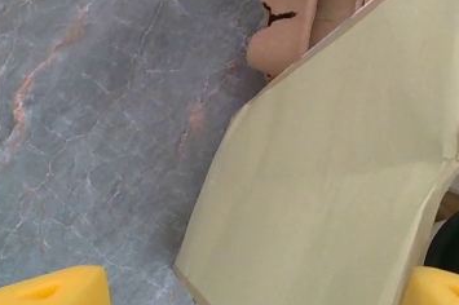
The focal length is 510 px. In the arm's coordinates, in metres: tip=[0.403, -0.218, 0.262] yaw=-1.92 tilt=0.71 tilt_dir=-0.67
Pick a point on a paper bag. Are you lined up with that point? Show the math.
Paper bag: at (334, 169)
Spot straight below the gripper: (156, 234)
Error right in the picture ≈ 0.030 m
Error up in the picture ≈ 0.025 m
Picture right, in the arm's axes = (cos(yaw), sin(yaw)) = (cos(-1.92), sin(-1.92)) = (-0.342, -0.940)
Picture up, in the arm's axes = (-sin(yaw), cos(yaw)) = (0.940, -0.342)
Move = error right × picture right + error up × picture up = 0.030 × (-0.342, -0.940) + 0.025 × (0.940, -0.342) = (0.013, -0.037) m
New position = tip + move = (0.403, -0.218) + (0.013, -0.037) = (0.416, -0.255) m
Distance to move = √(0.013² + (-0.037)²) = 0.039 m
Lined up (within 0.02 m)? 0.039 ≥ 0.02, so no
